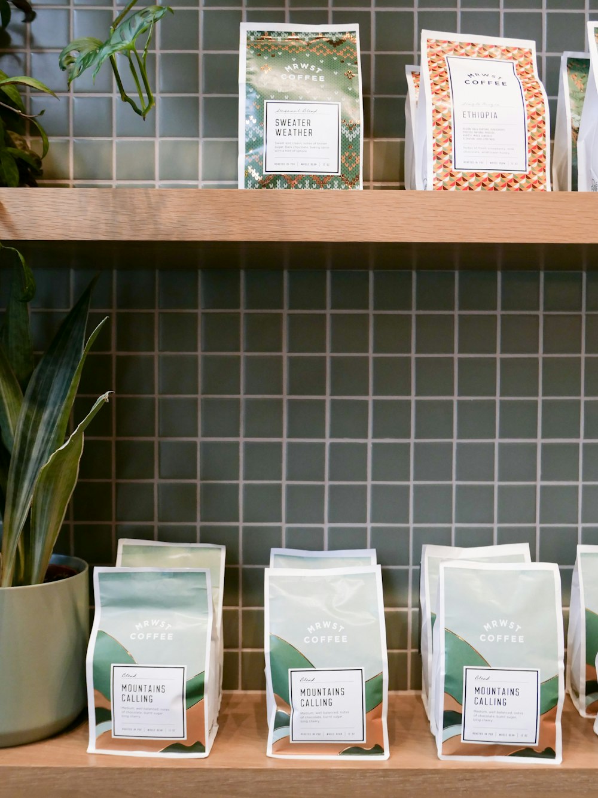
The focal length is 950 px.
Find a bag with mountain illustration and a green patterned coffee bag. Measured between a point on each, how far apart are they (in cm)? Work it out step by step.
Bag with mountain illustration: pixel (499, 663), depth ≈ 121.2 cm
Green patterned coffee bag: pixel (301, 107), depth ≈ 122.3 cm
Gap in the image plane ≈ 75.4 cm
Depth gap = 122.3 - 121.2 = 1.1 cm
Total distance = sqrt(gap in the image plane^2 + depth gap^2) = sqrt(75.4^2 + 1.1^2) = 75.4 cm
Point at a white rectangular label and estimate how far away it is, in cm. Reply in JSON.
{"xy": [487, 115], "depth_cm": 121.2}
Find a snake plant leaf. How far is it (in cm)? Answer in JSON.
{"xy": [54, 498], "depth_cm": 121.0}
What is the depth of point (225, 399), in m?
1.378
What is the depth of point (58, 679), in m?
1.215
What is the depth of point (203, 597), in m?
1.264
